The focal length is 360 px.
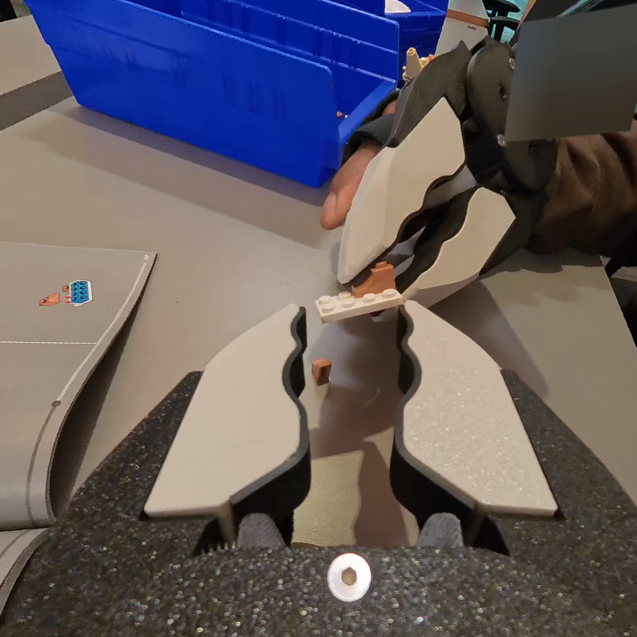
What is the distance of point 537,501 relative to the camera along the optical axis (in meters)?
0.058

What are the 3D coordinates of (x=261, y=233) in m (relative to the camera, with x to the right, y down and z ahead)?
(-0.045, -0.069, 0.304)

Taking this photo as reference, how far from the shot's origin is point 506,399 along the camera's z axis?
0.080m

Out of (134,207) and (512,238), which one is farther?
(134,207)

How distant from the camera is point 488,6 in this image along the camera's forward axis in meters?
1.972

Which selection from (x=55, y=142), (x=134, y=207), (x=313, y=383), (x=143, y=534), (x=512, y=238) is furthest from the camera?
(x=55, y=142)

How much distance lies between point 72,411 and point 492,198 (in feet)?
0.771

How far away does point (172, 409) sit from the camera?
85 millimetres

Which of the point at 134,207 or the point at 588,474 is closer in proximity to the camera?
the point at 588,474

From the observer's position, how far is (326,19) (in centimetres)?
42.1

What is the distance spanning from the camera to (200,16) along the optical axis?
1.563ft

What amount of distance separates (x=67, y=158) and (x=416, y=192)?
1.088ft

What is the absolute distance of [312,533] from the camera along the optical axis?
16.4cm

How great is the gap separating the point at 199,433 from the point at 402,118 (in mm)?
138

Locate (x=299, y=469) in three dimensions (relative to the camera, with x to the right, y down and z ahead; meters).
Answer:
(-0.003, 0.031, 0.071)

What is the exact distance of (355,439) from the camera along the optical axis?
0.195m

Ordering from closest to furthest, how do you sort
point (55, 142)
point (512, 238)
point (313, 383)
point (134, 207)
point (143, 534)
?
point (143, 534) → point (512, 238) → point (313, 383) → point (134, 207) → point (55, 142)

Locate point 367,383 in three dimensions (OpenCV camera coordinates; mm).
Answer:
(31, 41, 219)

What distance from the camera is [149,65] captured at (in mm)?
331

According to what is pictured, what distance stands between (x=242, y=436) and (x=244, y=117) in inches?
12.80

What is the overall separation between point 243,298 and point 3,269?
146 mm

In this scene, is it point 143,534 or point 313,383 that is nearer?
point 143,534
